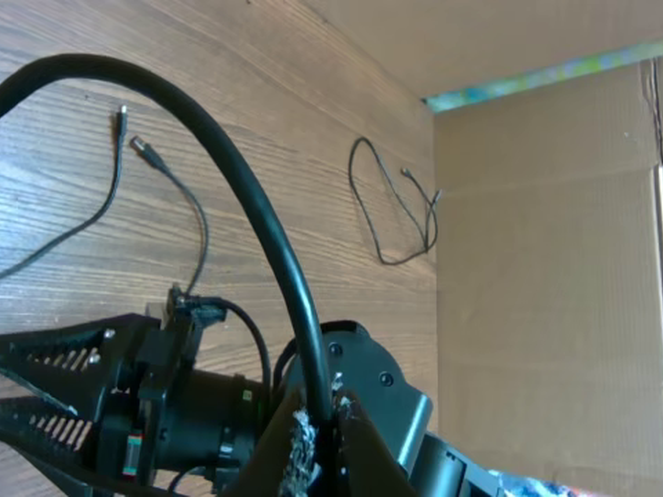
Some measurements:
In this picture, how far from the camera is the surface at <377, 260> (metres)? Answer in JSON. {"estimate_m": 0.848}
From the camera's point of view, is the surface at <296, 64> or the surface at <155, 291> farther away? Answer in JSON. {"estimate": "surface at <296, 64>"}
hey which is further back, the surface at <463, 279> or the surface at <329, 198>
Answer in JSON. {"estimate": "surface at <463, 279>"}
